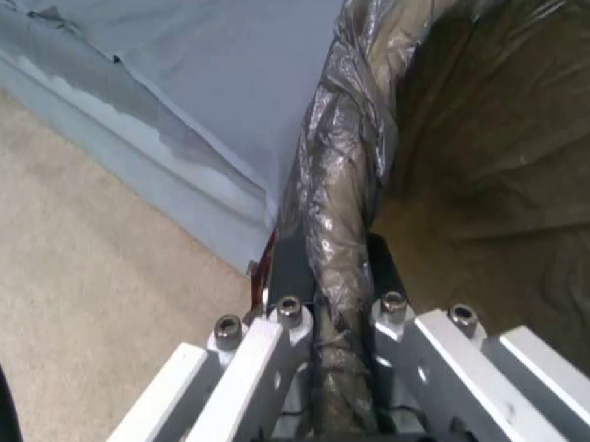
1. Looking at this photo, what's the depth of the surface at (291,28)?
49.4 cm
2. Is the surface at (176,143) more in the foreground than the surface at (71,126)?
yes
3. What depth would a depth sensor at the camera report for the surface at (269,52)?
45.5 cm
